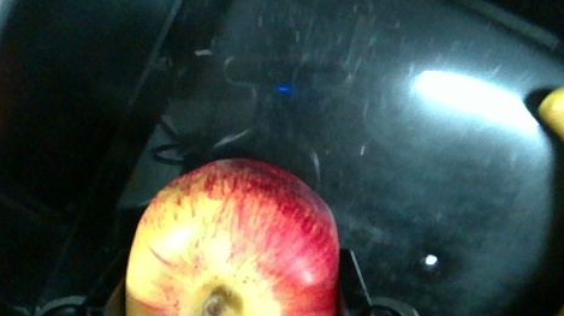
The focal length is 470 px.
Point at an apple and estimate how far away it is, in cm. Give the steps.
Location: (232, 282)
Edge pixels: (126, 278), (337, 278)
Size in pixels = 337 - 126 = 211 px
Physical size: about 6.1 cm
Distance = focal length * physical size / size in pixels = 470 * 6.1 / 211 = 13.6 cm
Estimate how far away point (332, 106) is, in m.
0.199
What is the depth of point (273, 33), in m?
0.198
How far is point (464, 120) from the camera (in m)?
0.196
